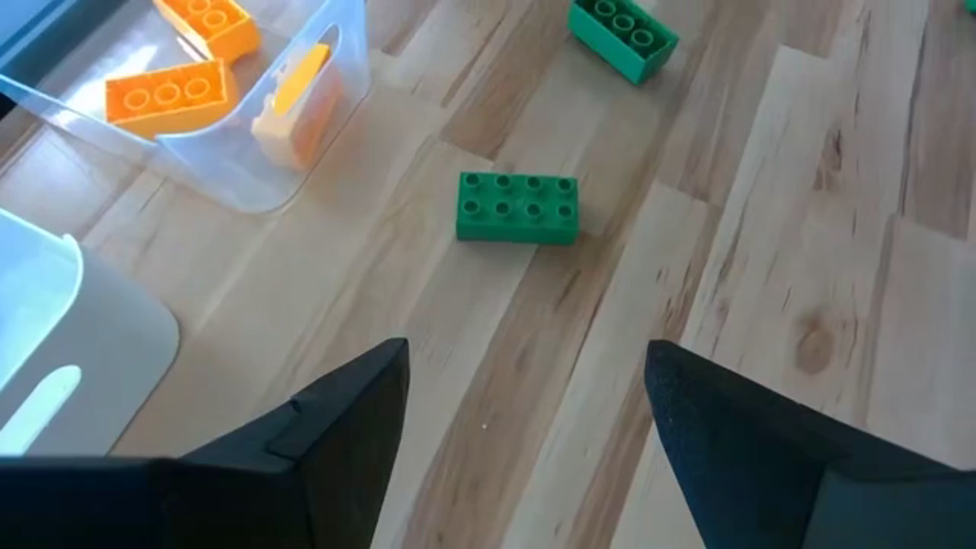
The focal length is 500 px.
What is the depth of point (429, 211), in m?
0.280
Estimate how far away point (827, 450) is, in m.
0.062
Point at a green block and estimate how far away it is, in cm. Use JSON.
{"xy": [516, 208], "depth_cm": 26.0}
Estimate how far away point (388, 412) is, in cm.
8.9
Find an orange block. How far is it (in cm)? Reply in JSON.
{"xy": [174, 99], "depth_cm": 27.0}
